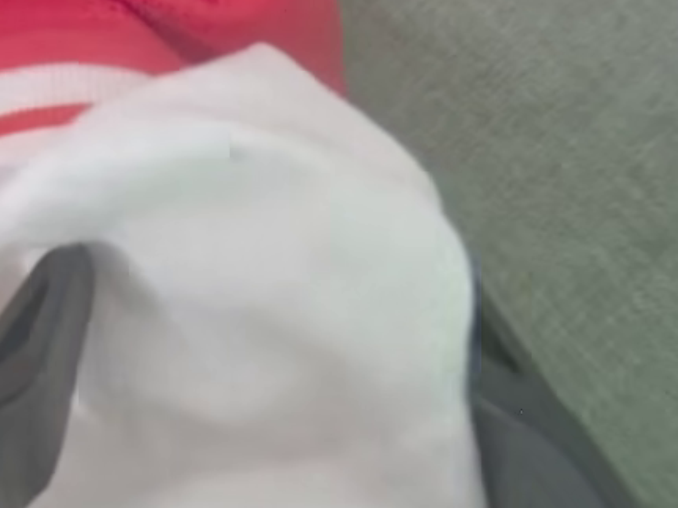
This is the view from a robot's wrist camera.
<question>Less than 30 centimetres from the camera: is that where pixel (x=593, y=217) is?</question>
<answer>Yep</answer>
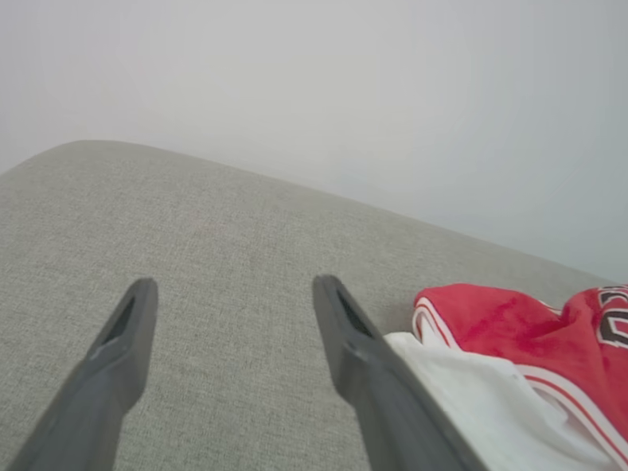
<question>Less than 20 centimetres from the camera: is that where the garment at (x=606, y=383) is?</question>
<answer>Nope</answer>
